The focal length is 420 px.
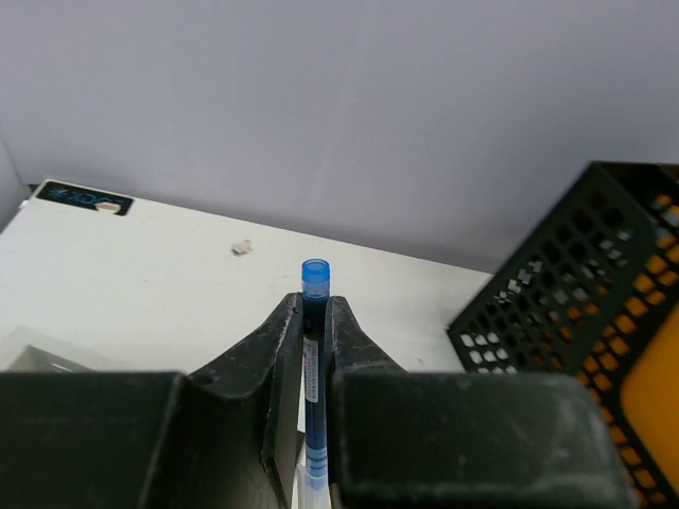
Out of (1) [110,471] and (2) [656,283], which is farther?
(2) [656,283]

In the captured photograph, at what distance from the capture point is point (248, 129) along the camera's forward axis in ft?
1.589

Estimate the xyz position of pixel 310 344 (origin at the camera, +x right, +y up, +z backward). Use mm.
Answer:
(-7, -28, -137)

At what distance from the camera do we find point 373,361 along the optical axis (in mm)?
87

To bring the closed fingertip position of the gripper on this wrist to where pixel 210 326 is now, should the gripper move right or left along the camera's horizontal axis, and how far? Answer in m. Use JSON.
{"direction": "left", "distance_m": 0.129}

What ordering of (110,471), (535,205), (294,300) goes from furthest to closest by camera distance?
(535,205) > (294,300) > (110,471)

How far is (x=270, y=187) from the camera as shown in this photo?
0.548m

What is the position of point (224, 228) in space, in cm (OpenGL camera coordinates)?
(-14.4, 4.0, -56.0)

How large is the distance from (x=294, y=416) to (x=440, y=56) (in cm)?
40.9

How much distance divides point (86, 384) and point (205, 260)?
19.87 inches

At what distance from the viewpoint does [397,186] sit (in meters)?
0.539

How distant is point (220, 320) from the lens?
1.545 feet

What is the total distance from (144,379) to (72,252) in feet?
1.739

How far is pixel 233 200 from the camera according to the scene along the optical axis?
1.861 ft

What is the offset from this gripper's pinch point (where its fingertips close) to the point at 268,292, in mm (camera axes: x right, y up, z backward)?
(-71, -25, -363)

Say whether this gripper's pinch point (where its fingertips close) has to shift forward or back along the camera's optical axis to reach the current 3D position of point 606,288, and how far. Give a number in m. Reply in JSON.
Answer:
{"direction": "forward", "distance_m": 0.192}

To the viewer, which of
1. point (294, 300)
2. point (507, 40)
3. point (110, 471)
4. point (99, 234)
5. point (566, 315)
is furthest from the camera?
point (99, 234)

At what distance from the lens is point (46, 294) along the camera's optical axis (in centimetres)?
44.0

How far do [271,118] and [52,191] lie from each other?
30.5 centimetres

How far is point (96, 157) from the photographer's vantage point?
517mm

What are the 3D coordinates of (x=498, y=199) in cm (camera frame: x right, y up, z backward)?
(22.2, 7.8, -55.3)

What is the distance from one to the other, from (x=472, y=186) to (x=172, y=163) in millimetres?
384

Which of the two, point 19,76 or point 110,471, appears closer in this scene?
point 110,471

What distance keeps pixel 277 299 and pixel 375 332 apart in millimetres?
126

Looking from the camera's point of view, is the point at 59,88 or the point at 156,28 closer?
the point at 156,28

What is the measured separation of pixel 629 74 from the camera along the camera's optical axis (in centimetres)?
41.4

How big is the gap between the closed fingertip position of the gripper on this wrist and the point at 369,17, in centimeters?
34.2
